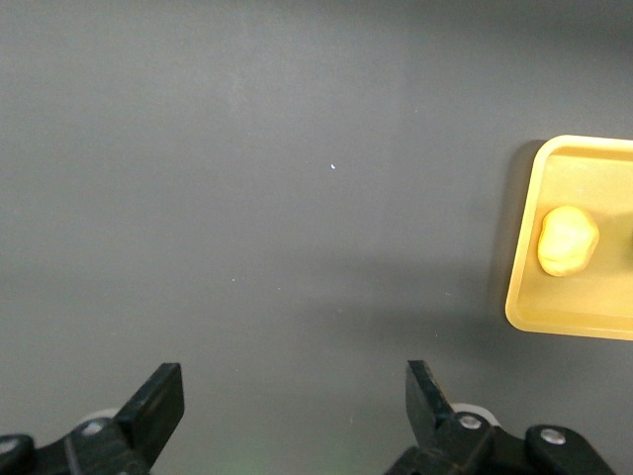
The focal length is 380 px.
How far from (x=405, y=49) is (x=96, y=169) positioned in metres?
0.443

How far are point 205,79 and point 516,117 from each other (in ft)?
1.337

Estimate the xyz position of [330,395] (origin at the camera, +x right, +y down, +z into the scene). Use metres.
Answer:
(0.017, 0.238, 0.592)

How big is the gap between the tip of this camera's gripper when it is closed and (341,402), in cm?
47.1

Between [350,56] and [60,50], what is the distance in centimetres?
37.7

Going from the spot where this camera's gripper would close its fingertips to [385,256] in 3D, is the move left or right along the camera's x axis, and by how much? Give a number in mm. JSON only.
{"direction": "right", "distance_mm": 103}

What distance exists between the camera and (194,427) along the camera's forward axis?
614mm

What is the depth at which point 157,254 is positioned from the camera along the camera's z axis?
55.1 cm

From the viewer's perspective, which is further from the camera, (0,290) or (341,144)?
(0,290)

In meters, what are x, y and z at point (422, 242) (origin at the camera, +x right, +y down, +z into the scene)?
(0.144, 0.002, 0.535)

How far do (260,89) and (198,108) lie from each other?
0.284 feet

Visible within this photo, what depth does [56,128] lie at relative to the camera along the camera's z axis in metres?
0.517

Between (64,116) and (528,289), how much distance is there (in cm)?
68.3

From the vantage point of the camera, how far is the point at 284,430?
60.9 cm

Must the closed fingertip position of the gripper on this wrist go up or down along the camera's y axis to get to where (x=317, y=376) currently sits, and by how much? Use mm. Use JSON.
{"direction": "down", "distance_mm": 144}

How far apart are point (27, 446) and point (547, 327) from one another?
58.6cm

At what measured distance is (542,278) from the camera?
536 millimetres

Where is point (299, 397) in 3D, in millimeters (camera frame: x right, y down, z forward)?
(-32, 242, 595)

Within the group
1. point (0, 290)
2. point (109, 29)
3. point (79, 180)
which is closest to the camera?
point (109, 29)

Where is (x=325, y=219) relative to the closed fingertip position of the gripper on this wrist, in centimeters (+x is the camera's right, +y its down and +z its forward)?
(1.9, -9.3, 36.7)

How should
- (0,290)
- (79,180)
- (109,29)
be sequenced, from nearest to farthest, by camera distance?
(109,29) < (79,180) < (0,290)

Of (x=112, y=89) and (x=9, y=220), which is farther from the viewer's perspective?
(x=9, y=220)

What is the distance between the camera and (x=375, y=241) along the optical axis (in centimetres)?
53.7

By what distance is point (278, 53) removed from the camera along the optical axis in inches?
19.15

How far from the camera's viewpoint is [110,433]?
10.2 centimetres

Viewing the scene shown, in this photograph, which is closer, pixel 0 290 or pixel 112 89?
pixel 112 89

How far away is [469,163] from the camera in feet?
1.668
